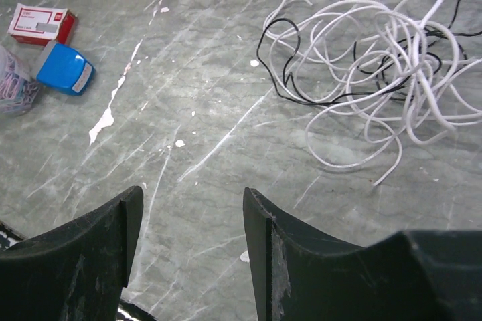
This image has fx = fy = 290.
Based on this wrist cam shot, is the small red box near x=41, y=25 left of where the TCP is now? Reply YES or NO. YES
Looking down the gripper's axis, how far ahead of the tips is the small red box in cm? 22.3
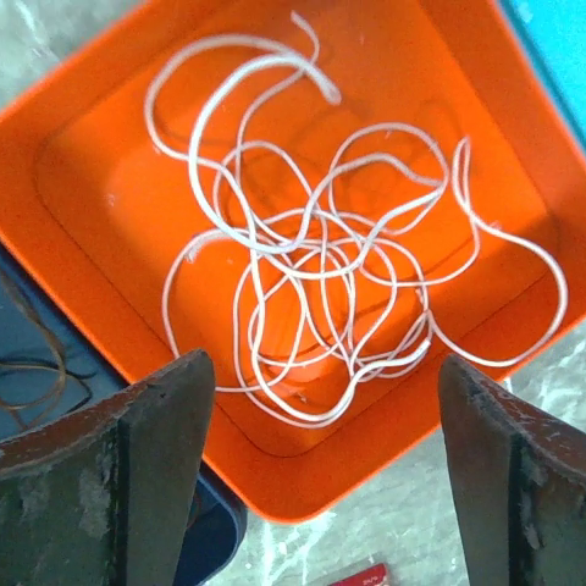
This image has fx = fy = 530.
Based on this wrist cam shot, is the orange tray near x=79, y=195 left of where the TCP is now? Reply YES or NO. YES
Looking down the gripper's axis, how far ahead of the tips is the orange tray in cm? 9.4
